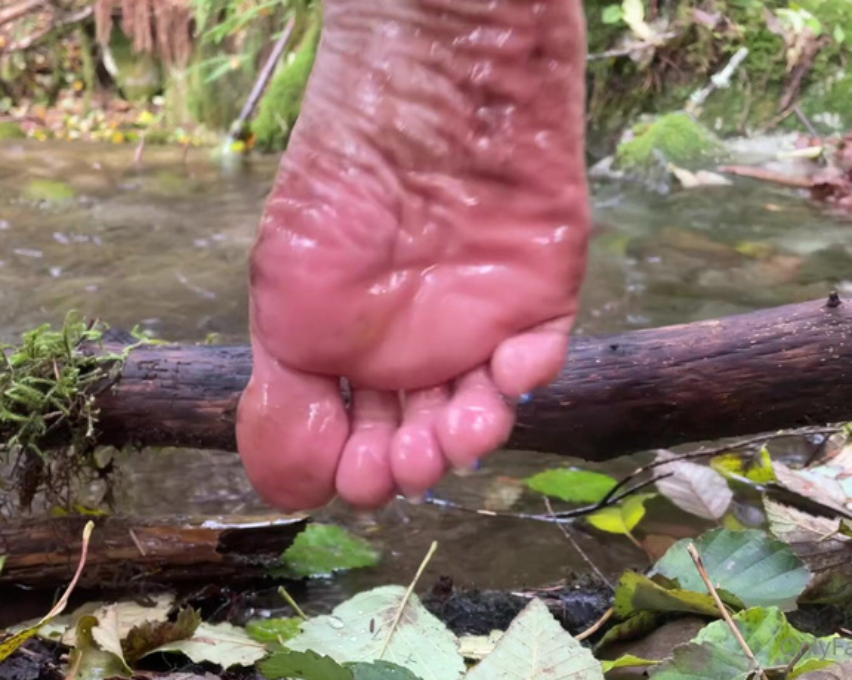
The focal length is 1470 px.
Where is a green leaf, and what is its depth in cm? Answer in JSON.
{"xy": [740, 566], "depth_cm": 69.9}
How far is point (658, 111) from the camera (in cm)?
159.4
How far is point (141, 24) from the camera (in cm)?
206.5
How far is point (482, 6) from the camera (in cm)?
63.9
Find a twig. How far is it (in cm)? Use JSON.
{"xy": [264, 77], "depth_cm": 176.4}
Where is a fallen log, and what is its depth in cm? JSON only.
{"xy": [577, 402], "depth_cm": 72.1}
